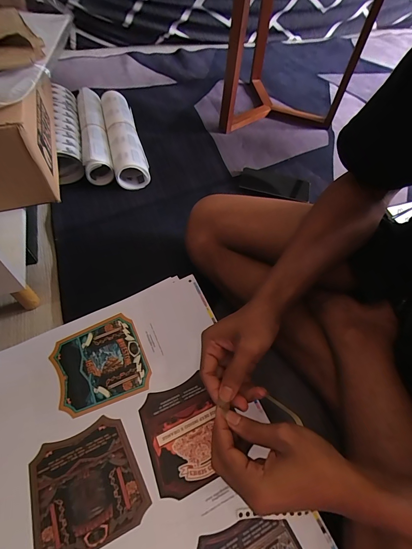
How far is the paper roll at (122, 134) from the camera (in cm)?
72.1
